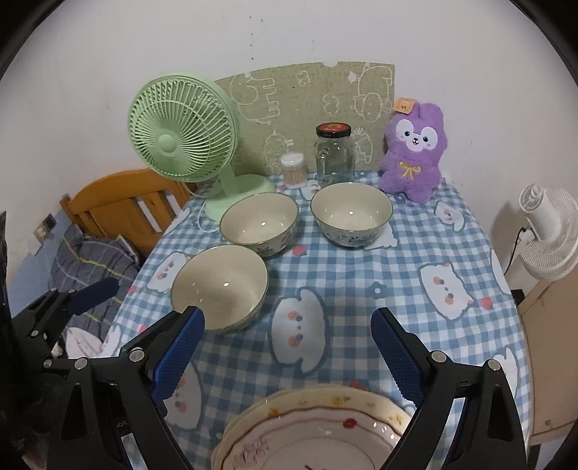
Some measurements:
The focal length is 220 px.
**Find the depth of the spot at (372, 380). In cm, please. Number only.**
21.2

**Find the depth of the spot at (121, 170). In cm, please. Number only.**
59.1

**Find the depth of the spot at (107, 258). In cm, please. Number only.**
72.7

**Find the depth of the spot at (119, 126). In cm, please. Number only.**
46.9

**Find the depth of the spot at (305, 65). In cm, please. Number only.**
35.2

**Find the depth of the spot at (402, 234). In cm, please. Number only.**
35.7

